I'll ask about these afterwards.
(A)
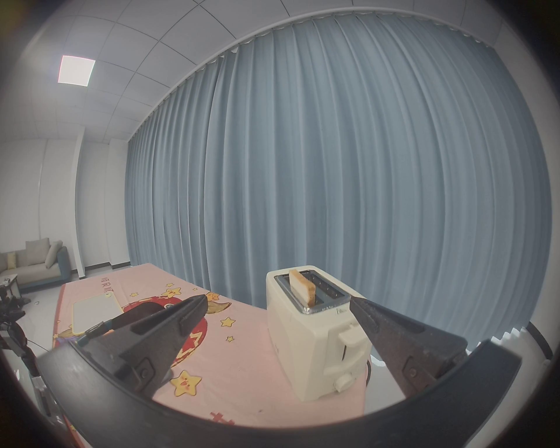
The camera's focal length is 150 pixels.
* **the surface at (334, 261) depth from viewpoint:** 81.0 centimeters.
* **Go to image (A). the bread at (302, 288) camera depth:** 22.8 centimeters.
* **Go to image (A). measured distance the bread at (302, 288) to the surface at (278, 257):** 71.7 centimeters.
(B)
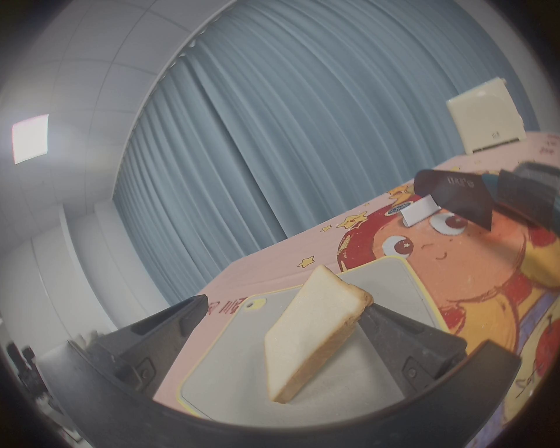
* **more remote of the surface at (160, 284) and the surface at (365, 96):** The surface at (160, 284).
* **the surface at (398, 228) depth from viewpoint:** 20.1 centimeters.
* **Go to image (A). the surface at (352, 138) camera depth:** 72.5 centimeters.
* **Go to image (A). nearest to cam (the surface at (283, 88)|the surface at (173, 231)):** The surface at (283, 88).
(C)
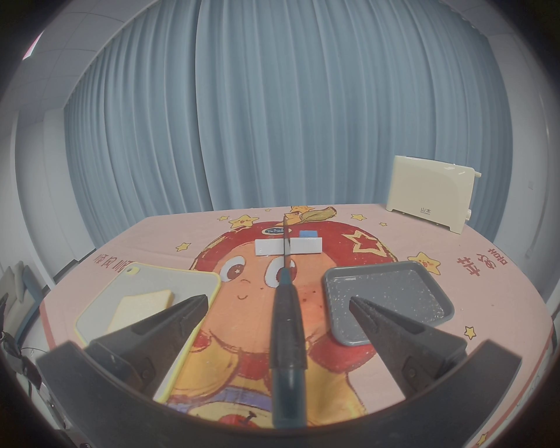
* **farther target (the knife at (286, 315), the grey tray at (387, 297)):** The grey tray.
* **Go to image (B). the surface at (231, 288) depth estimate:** 35.5 centimeters.
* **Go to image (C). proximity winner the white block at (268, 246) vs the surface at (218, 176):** The white block at (268, 246).
